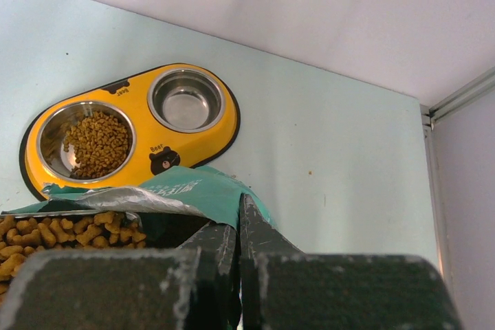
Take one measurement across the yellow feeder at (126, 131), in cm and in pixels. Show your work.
Physical size ≈ 36.7 cm
Endpoints: (20, 164), (234, 99)
Size in the image = √((234 − 20)² + (164 − 99)²) = 224 px
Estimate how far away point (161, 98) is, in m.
0.530
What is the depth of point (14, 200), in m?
0.436
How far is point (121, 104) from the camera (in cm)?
48.3
